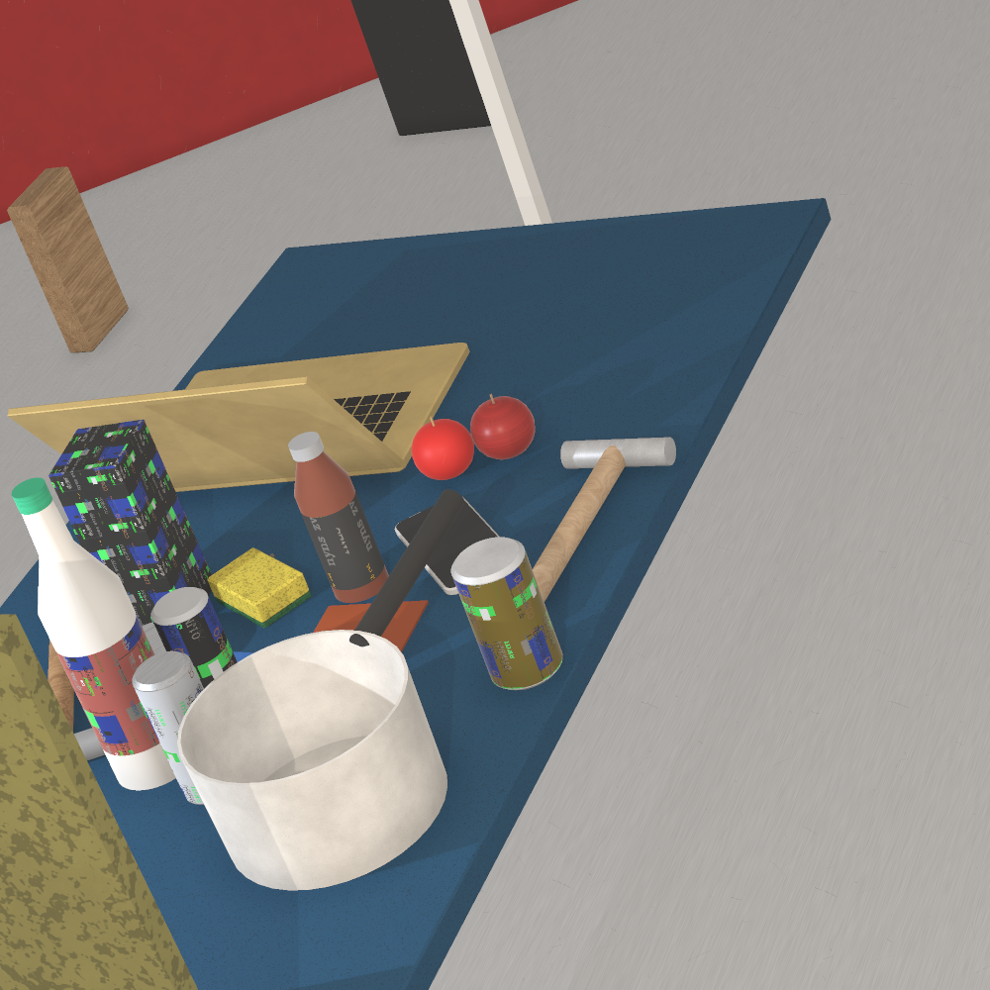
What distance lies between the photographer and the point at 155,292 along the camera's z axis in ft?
17.81

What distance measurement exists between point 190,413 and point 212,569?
0.522ft

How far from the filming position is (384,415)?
2828 mm

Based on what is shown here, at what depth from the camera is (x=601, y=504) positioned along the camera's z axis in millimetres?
2563

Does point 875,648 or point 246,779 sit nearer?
point 246,779

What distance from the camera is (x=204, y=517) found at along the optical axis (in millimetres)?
2791

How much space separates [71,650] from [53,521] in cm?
11.8

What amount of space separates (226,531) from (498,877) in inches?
38.71

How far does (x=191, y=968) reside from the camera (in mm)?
2186

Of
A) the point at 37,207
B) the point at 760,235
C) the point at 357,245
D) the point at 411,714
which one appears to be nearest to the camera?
the point at 411,714

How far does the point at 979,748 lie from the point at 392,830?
146.4 cm

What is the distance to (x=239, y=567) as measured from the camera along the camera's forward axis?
103.47 inches

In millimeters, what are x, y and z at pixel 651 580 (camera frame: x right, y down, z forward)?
(232, 126, 4046)

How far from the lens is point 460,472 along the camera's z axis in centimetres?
269.0

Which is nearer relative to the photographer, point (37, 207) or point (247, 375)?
point (247, 375)

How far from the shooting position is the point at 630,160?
17.295 feet

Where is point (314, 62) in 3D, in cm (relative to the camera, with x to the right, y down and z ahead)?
(-39.3, -94.1, 596.8)

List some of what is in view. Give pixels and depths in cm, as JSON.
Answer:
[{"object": "can", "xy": [507, 613], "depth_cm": 232.1}, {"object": "bottle", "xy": [336, 522], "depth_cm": 252.2}]
